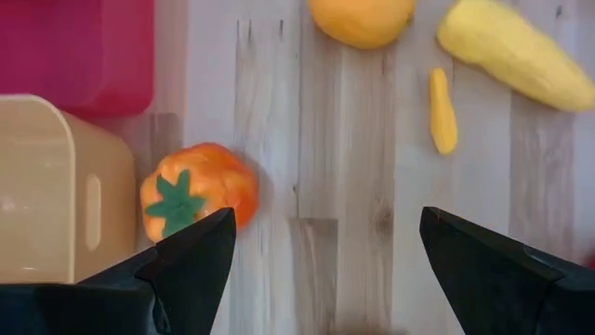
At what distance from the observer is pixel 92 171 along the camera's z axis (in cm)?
19.1

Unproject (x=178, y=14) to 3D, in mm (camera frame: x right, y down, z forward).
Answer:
(-105, -133, 255)

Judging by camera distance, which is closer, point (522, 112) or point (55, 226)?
point (522, 112)

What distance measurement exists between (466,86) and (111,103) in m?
0.26

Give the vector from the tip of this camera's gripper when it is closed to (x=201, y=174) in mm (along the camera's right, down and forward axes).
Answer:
(-73, -17, 80)

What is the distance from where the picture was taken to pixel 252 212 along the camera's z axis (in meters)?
0.21

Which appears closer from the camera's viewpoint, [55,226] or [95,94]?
[95,94]

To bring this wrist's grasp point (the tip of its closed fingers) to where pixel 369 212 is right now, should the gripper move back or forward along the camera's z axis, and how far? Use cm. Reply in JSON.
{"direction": "forward", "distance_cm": 12.9}

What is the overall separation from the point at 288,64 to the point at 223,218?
0.18 metres

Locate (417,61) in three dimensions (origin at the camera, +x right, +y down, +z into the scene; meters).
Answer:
(0.093, -0.086, 0.238)

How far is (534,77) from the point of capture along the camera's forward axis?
0.20 meters

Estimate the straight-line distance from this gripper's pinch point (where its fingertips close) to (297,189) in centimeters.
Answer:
13.5

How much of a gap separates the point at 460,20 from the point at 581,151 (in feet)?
0.45

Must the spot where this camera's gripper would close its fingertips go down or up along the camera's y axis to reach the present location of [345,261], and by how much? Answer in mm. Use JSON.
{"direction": "down", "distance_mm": 53}

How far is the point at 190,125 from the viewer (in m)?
0.25

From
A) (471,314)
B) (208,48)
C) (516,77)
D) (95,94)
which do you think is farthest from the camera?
(208,48)

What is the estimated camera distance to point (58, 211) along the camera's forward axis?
25.7 centimetres

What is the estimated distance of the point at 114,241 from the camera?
0.715 feet

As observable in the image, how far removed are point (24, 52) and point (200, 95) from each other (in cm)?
16.6

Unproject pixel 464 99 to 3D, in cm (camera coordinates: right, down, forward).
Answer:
(12.8, -5.6, 23.4)

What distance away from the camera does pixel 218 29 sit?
0.25 metres

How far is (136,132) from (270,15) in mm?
150

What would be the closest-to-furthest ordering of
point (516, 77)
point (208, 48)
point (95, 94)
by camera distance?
1. point (95, 94)
2. point (516, 77)
3. point (208, 48)

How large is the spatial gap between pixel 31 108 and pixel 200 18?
14.0 cm

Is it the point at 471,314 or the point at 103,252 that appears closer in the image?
the point at 471,314

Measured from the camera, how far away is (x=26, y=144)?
25.9cm

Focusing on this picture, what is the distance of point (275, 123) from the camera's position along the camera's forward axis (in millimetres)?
247
